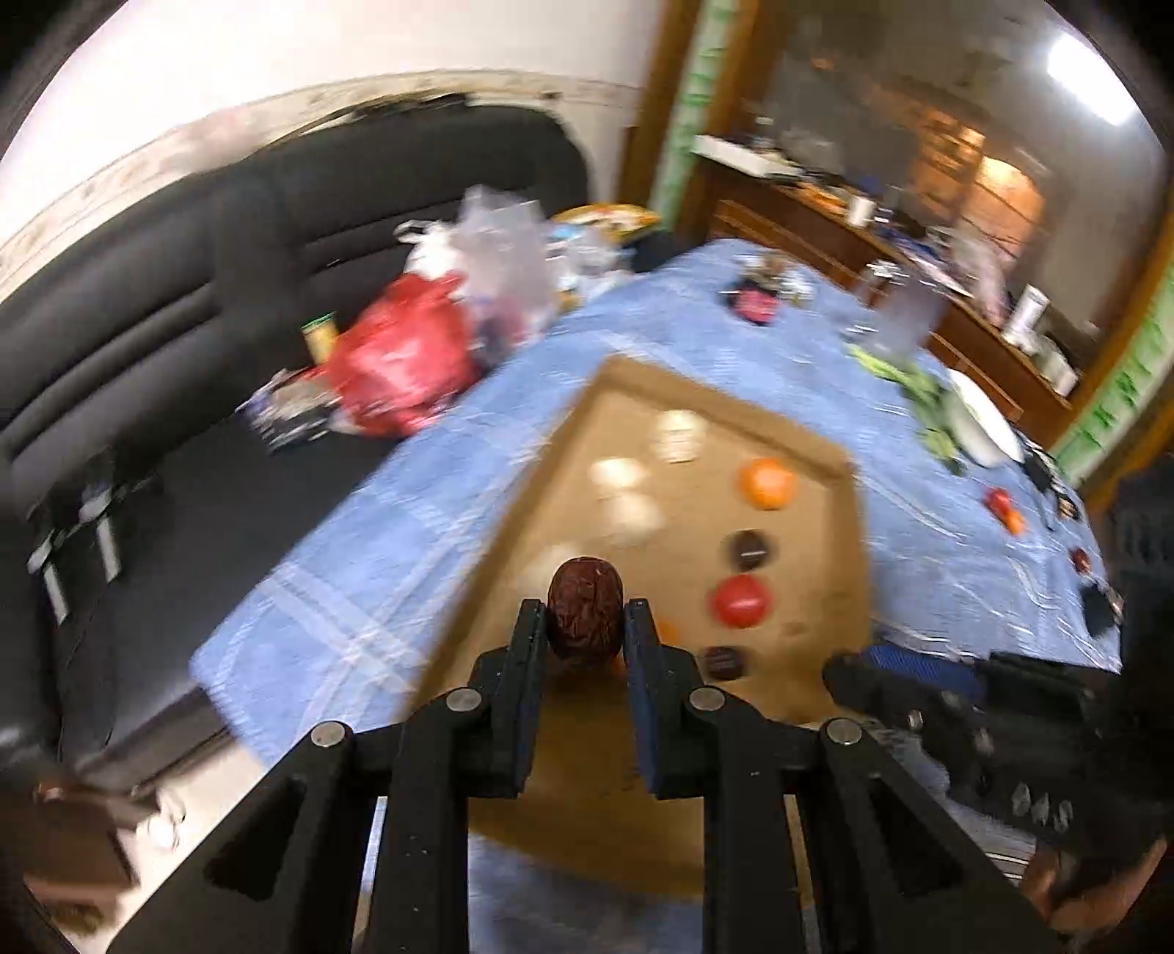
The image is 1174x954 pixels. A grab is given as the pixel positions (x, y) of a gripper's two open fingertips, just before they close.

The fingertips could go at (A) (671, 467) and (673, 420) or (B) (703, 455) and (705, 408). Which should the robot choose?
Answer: A

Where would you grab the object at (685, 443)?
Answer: [[641, 427], [707, 460]]

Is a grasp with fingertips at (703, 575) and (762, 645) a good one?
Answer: Yes

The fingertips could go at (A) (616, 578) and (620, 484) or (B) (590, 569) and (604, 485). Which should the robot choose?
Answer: A

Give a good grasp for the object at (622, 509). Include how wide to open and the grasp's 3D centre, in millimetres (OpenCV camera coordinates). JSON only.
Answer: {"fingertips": [[583, 509], [665, 549]], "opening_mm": 51, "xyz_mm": [22, 19, 251]}

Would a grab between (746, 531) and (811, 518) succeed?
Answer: No

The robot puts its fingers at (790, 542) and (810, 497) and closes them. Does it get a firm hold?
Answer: No

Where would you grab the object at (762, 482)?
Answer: [[729, 465], [798, 504]]

